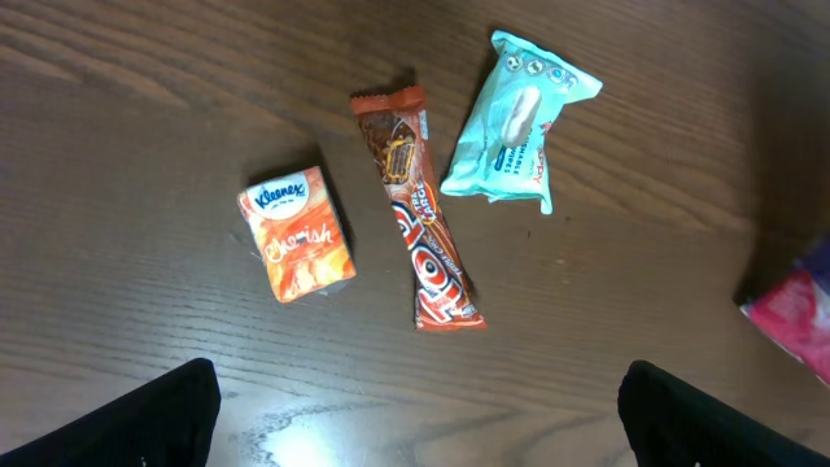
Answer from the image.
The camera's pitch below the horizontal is 74°.
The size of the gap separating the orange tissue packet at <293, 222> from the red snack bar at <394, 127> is 3cm.
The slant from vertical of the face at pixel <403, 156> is 81°.
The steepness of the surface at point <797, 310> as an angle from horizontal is 76°.
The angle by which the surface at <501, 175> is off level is 40°.
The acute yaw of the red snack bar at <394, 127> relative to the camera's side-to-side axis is 75°.
